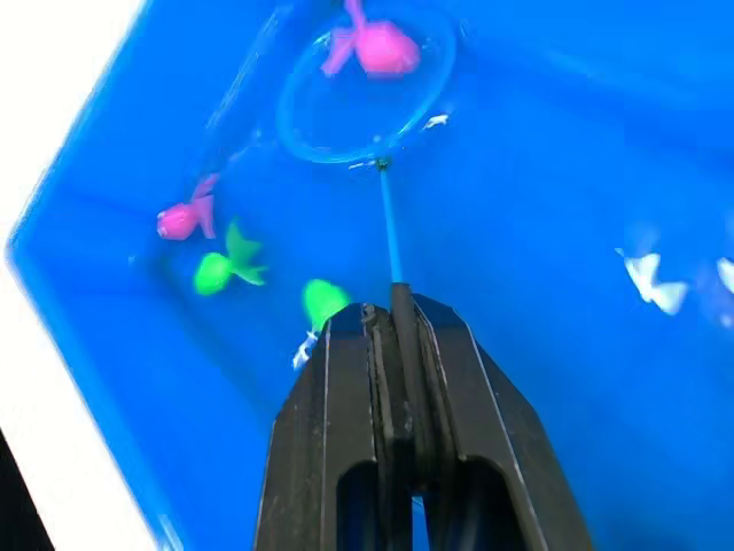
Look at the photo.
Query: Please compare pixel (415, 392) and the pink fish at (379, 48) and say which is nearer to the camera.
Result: Pixel (415, 392) is the nearer one.
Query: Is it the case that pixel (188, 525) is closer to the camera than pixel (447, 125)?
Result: yes
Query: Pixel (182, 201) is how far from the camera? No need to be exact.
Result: Looks like 217 mm.
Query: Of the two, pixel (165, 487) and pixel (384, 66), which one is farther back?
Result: Pixel (384, 66) is the farther one.
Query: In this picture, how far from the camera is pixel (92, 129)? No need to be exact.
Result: Approximately 187 mm.
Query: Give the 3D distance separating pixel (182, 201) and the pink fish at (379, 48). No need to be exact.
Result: approx 117 mm
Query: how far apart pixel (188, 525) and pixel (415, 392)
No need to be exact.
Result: Straight line: 86 mm.
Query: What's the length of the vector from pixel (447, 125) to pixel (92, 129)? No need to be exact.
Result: Straight line: 147 mm.
